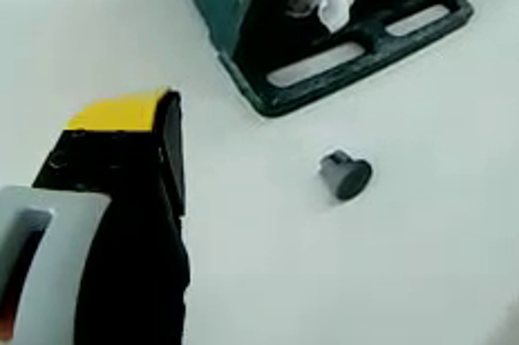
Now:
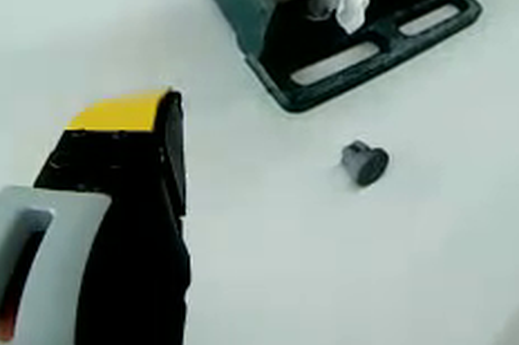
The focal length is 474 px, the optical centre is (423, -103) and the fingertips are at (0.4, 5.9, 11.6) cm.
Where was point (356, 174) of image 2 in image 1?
[336, 187]
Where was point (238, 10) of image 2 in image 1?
[211, 2]
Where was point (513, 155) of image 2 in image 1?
[506, 164]
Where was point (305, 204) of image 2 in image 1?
[285, 215]
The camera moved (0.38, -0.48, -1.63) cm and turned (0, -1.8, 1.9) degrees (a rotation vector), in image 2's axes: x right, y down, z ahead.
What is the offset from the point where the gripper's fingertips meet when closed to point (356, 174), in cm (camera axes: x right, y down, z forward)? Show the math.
In image 1: (336, 187)
Lens distortion: too large to triangulate
Estimated depth ≈ 16.5 cm
Right of the camera ≈ -2.7 cm
Down from the camera ≈ 11.1 cm
Offset = (right, down, depth) − fingertips = (-2.7, 11.1, 16.5) − (0.4, 5.9, 11.6) = (-3.1, 5.2, 4.9) cm
Between the fingers? no
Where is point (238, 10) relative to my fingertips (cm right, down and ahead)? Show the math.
In image 1: (211, 2)
Lens distortion: too large to triangulate
Estimated depth ≈ 19.8 cm
Right of the camera ≈ -8.4 cm
Down from the camera ≈ 5.1 cm
Offset = (right, down, depth) − fingertips = (-8.4, 5.1, 19.8) − (0.4, 5.9, 11.6) = (-8.8, -0.8, 8.2) cm
Between the fingers? no
